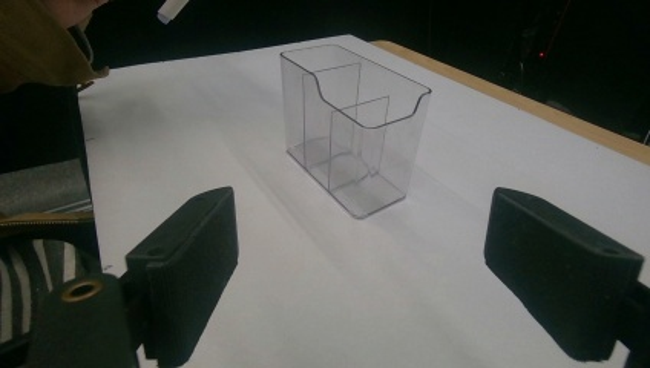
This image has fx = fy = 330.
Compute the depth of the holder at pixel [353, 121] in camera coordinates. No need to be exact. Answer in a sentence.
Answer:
The depth is 231 mm.
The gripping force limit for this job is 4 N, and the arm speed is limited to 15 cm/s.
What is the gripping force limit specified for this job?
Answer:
The gripping force limit is 4 N.
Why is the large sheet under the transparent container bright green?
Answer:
It is white, not green.
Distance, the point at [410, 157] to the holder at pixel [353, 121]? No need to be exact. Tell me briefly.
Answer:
Estimated: 65 mm.
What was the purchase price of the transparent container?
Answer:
The photo does not show what the container cost.
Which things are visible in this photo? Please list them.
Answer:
Clear divided container, white sheet, two dark gripper fingers, pen-like object, part of a person's clothing.
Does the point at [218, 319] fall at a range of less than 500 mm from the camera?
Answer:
yes
